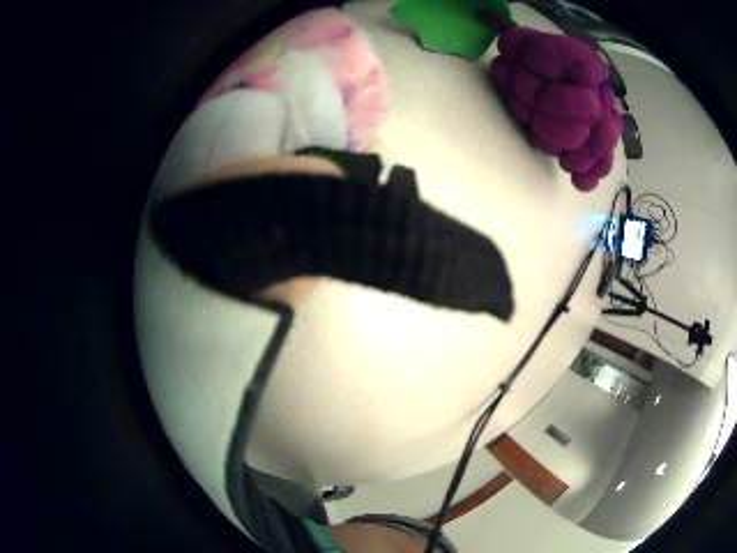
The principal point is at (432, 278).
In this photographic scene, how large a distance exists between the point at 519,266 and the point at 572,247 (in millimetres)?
88

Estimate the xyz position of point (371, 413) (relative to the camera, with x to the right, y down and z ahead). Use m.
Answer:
(-0.037, 0.083, 0.093)

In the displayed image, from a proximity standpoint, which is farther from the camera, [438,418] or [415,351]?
[438,418]

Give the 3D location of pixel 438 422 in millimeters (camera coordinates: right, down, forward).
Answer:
(6, 129, 136)

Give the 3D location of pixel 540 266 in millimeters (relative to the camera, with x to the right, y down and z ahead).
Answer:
(80, -9, 125)

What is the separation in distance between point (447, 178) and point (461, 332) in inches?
3.13

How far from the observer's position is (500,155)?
0.080 meters

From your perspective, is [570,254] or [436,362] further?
[570,254]

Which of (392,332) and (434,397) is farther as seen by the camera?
(434,397)

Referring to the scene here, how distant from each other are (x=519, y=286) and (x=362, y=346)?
0.341 feet

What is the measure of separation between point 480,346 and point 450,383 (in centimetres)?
3.4

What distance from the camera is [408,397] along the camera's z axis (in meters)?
0.102

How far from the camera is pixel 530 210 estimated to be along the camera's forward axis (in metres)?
0.102

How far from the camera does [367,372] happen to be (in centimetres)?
8.1

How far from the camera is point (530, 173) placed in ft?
0.308

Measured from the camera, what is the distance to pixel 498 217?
0.298ft

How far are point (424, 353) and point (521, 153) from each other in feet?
0.414

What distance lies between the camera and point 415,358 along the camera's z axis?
9.3 cm

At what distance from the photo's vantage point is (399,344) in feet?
0.279

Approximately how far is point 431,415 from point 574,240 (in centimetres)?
20.3

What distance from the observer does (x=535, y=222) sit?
0.354 ft
